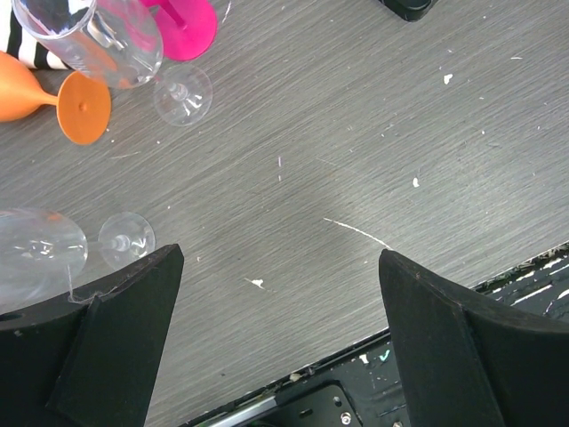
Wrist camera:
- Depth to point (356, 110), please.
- 352 millimeters
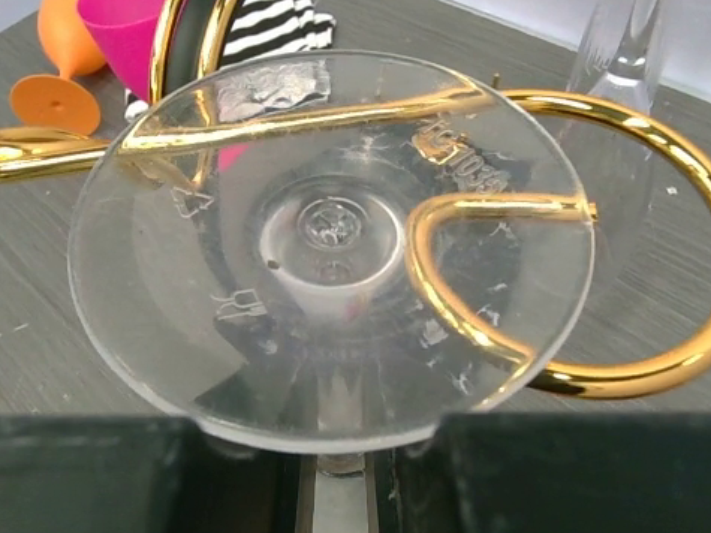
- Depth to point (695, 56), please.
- 490 millimeters
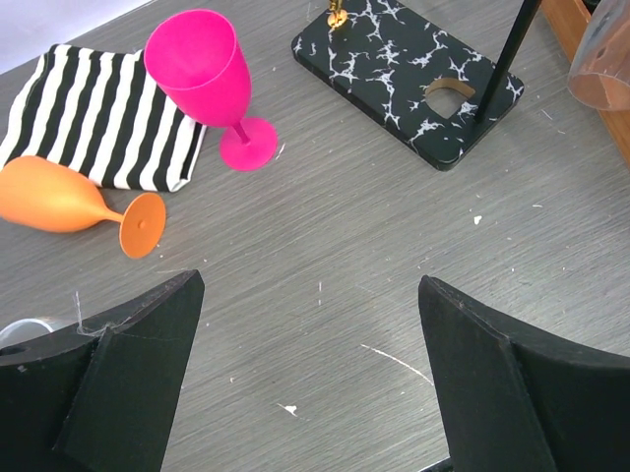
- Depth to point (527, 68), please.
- 456 millimeters
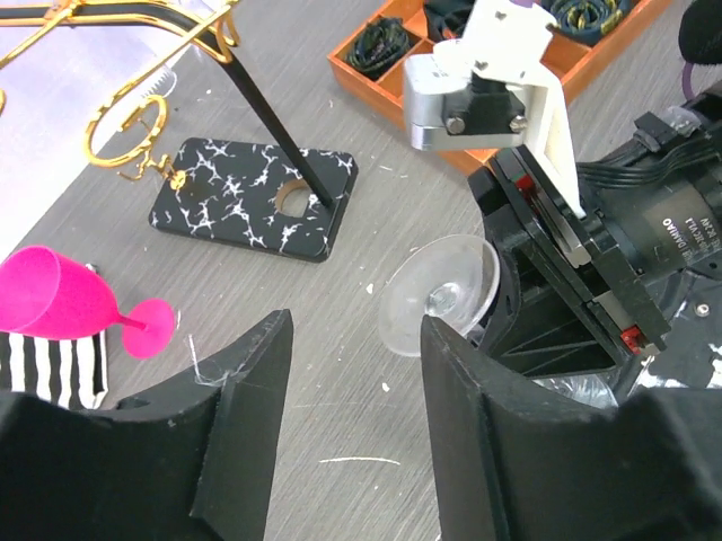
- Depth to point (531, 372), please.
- 225 millimeters
